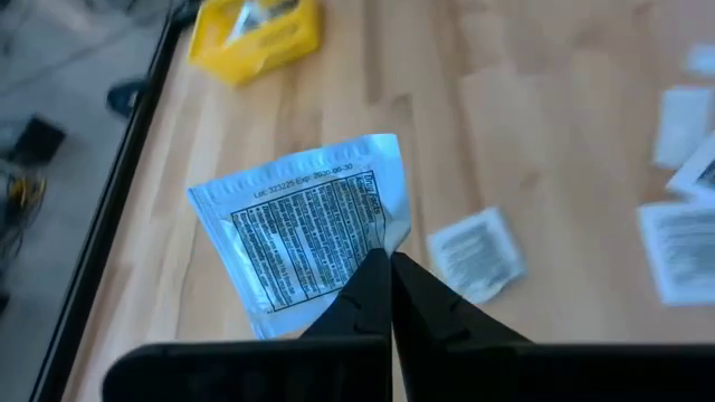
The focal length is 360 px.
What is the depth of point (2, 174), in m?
2.396
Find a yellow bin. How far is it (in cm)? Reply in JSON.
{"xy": [284, 39], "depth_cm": 38.0}
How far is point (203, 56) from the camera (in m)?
0.391
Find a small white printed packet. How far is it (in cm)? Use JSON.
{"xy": [477, 258], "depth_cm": 23.6}
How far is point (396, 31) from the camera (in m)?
0.364
